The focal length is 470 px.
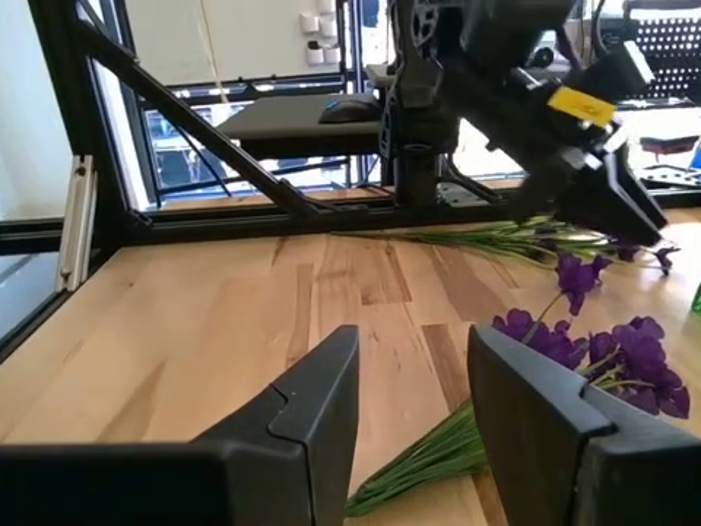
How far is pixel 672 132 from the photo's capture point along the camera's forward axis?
3.215m

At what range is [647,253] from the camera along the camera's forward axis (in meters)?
0.464

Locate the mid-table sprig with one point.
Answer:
(600, 351)

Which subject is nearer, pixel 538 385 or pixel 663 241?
pixel 538 385

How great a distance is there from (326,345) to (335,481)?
2.6cm

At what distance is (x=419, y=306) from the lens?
1.320 ft

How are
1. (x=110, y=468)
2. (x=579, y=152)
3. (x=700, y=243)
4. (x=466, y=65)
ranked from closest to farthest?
1. (x=110, y=468)
2. (x=579, y=152)
3. (x=466, y=65)
4. (x=700, y=243)

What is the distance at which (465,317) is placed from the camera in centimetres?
38.0

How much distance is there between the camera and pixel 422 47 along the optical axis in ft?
1.264

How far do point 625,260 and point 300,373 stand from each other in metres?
0.467

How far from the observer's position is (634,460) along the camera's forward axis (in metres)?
0.049

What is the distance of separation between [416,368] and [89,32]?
0.457 meters

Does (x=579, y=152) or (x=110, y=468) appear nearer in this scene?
(x=110, y=468)

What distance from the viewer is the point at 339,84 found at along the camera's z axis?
2.858m

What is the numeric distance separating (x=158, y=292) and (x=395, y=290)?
22.3cm

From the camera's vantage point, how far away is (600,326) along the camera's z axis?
35.5 cm

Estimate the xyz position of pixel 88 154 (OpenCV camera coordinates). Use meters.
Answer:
(-0.282, -0.118, 0.523)

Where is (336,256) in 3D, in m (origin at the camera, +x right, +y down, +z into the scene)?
(-0.014, -0.007, 0.511)
